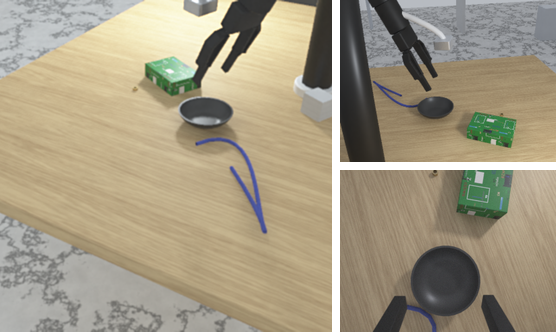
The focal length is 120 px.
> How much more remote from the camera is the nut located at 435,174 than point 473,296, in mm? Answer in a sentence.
Along the optical axis, the nut located at 435,174 lies beyond point 473,296 by 33 millimeters.
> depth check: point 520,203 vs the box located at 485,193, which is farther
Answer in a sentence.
Measured from the camera, the farther of point 520,203 and the box located at 485,193 is point 520,203.
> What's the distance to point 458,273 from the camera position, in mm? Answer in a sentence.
As far as I can tell, point 458,273 is 195 millimeters from the camera.
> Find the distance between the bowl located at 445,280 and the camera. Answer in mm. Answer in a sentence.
Seen from the camera, the bowl located at 445,280 lies at a depth of 194 millimeters.
